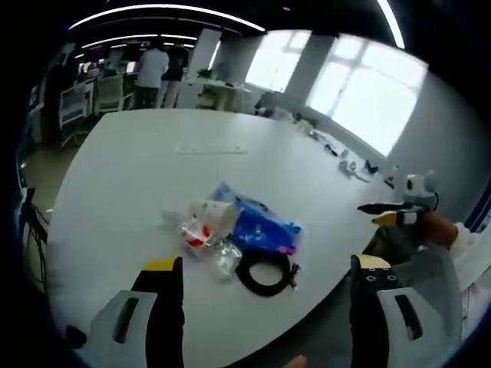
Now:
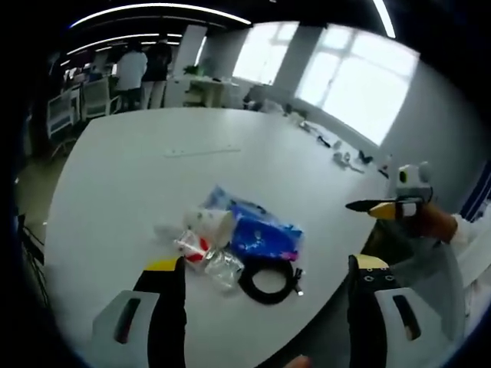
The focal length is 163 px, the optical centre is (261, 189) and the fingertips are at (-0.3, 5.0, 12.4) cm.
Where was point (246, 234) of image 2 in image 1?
[247, 226]
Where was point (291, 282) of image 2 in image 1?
[288, 276]
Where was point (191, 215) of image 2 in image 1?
[196, 205]
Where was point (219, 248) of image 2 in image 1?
[220, 236]
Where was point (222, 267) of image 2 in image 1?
[222, 255]
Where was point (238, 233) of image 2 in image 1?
[239, 225]
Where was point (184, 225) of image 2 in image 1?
[189, 212]
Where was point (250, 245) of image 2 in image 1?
[250, 237]
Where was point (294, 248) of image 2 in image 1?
[292, 243]
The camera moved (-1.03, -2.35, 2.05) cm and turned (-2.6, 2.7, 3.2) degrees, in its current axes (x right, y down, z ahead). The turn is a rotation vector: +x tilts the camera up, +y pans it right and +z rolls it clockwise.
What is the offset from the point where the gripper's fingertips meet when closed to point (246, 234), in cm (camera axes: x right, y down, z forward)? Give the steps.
In image 1: (247, 226)
Lens distortion: small
Without the rotation = (247, 226) rotated by (2.6, -2.7, -3.2) degrees = (241, 219)
Disparity in y = 219 - 234 = -15 px
Pixels from centre = 219 - 189 = 30 px
Depth = (focal length × move down - pixels from centre × move ahead) / disparity = (163 × (-2.35) - 30 × 2.05) / (-15) = (-383.05 - 61.5) / (-15) = -444.55 / (-15) = 29.6 cm
Right of the camera ≈ -2.9 cm
Down from the camera ≈ 8.3 cm
Offset = (right, down, depth) - fingertips = (-2.9, 8.3, 29.6) - (-0.3, 5.0, 12.4) = (-2.6, 3.3, 17.2) cm
If I closed now, would that point be between the fingertips? no
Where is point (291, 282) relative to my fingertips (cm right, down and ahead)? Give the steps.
In image 1: (288, 276)
Lens distortion: too large to triangulate
Depth by eye ≈ 27.8 cm
Right of the camera ≈ 5.9 cm
Down from the camera ≈ 18.2 cm
Offset = (right, down, depth) - fingertips = (5.9, 18.2, 27.8) - (-0.3, 5.0, 12.4) = (6.2, 13.2, 15.4) cm
If I closed now, would that point be between the fingertips? no
